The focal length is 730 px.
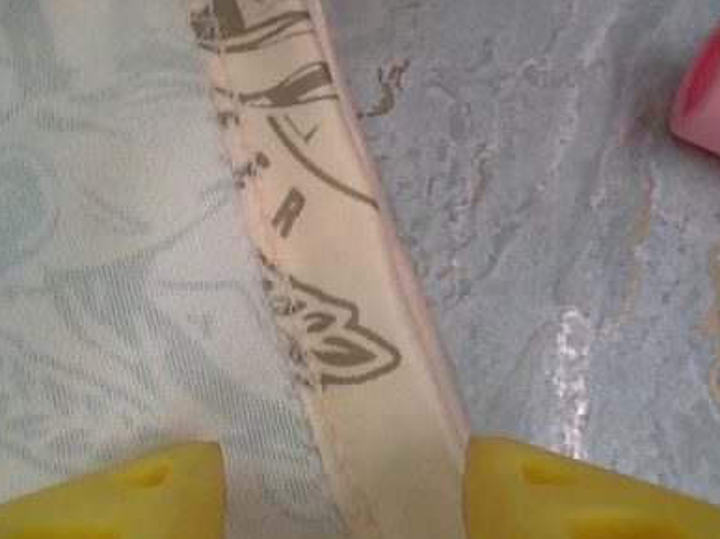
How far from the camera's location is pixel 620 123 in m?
0.125

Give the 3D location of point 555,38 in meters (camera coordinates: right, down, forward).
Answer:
(0.035, -0.041, 0.128)

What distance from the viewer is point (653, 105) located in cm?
12.8

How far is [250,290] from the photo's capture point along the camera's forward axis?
0.106m

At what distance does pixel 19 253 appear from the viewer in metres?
0.101

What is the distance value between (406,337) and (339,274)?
0.044 feet

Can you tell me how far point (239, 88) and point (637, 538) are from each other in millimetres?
82

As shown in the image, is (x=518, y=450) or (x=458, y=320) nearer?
(x=518, y=450)

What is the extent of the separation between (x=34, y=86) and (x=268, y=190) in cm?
4.0

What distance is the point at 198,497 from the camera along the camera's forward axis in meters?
0.082

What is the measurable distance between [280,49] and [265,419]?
58 mm

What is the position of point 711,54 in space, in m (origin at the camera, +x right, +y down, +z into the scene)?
(0.057, -0.035, 0.117)

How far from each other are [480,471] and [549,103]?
2.59 inches

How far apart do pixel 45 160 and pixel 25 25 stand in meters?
0.024

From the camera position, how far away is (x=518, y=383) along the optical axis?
4.31 inches

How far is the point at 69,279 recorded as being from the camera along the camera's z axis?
0.101 m

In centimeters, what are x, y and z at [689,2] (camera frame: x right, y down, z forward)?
(6.2, -5.0, 13.6)

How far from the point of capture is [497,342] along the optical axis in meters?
0.111

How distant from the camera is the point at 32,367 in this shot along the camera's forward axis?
98 mm

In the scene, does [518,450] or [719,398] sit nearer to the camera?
[518,450]
